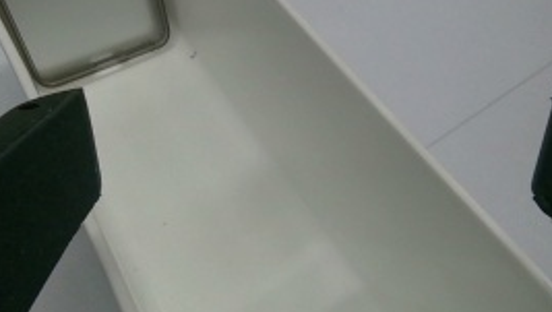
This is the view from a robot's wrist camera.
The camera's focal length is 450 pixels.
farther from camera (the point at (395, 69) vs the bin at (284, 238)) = The point at (395, 69).
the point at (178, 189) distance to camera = 220 millimeters.
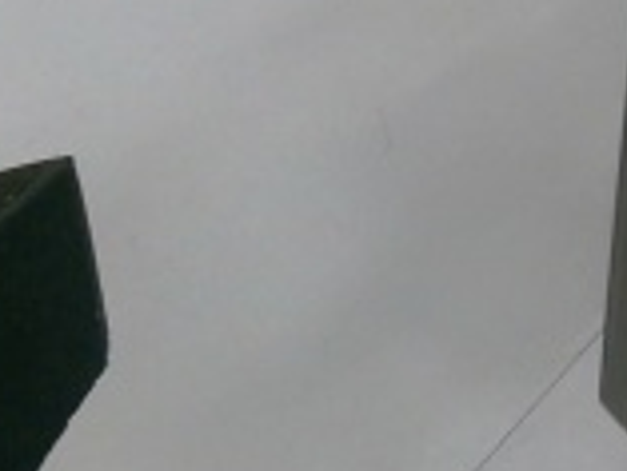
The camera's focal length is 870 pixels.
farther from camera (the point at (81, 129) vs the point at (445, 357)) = The point at (81, 129).
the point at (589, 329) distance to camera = 245 millimeters.
